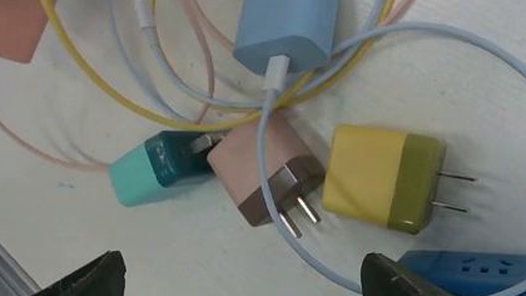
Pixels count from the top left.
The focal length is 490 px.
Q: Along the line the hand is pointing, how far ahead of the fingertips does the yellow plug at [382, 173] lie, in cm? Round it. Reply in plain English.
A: The along-axis distance from the fingertips to the yellow plug at [382, 173] works out to 6cm.
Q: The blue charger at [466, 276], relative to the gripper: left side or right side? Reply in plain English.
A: The lateral correction needed for the blue charger at [466, 276] is to the right.
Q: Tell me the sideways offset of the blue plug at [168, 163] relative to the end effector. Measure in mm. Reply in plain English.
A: The horizontal offset in the image from the tool tip to the blue plug at [168, 163] is 37mm left.
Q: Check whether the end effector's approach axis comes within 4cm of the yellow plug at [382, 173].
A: no
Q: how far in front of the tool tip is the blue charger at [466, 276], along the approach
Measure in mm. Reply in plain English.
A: Along where the gripper points, the separation between its tips and the blue charger at [466, 276] is 12mm.
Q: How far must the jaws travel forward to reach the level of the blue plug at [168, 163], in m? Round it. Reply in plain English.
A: The remaining forward travel before the fingers are even with the blue plug at [168, 163] is 0.09m.
